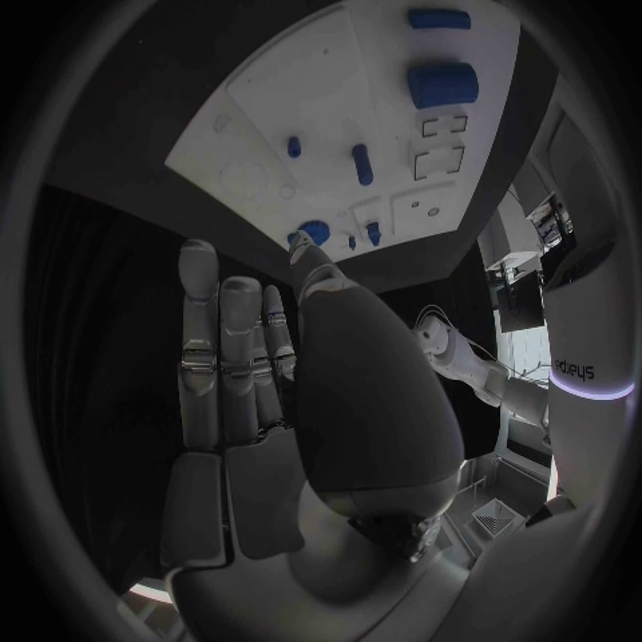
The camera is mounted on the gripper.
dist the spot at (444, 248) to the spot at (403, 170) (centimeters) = 33
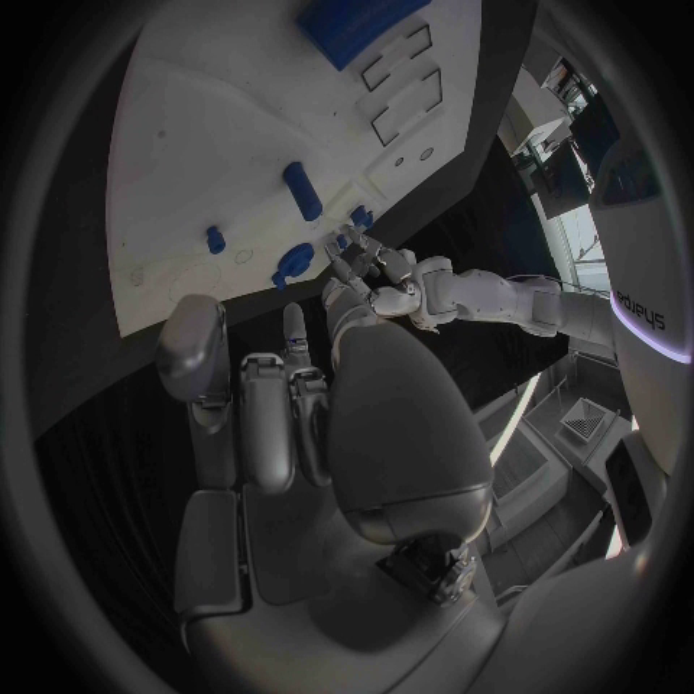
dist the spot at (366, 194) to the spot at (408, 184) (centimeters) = 9
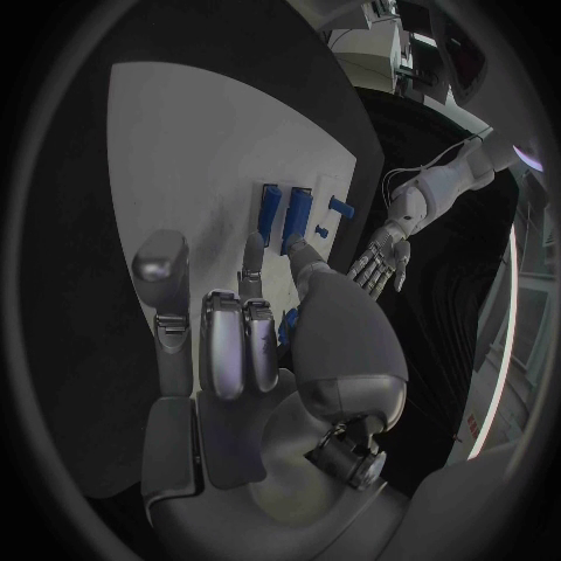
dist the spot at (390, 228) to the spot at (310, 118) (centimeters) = 34
